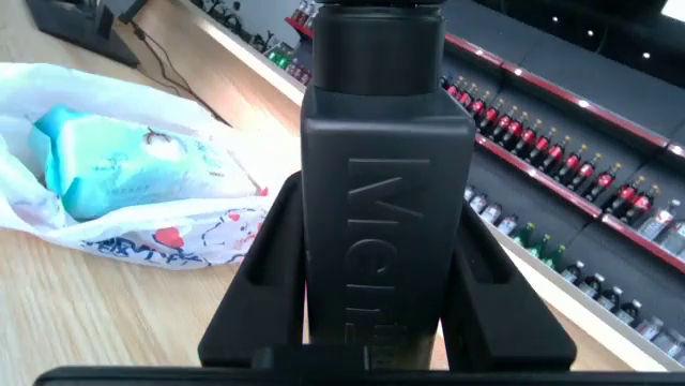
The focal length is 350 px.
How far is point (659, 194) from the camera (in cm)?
161.2
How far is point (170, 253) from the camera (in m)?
0.285
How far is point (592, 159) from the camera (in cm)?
175.3
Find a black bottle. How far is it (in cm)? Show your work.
Pixel: (381, 221)
Edge pixels: (302, 182), (463, 190)
Span in the image = √((463 − 302)² + (190 − 182)²) = 161 px
Real span ≈ 3.4 cm
Distance = focal length × real span ÷ span in the image = 350 × 3.4 ÷ 161 = 7.4 cm
